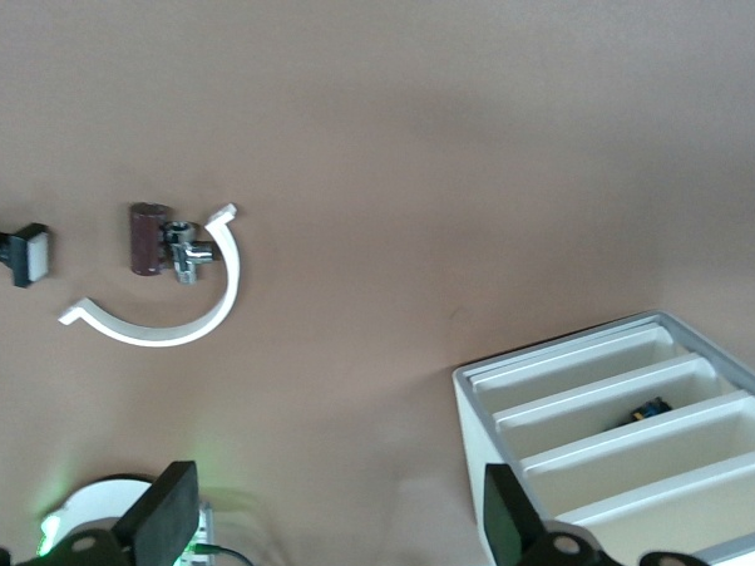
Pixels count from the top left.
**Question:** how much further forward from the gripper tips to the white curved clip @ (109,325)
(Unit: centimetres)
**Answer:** 31.0

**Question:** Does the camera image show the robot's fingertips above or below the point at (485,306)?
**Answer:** below

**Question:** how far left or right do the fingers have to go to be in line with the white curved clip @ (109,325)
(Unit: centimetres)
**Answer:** left: 24.6

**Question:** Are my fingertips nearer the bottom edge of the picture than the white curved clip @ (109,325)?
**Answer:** yes

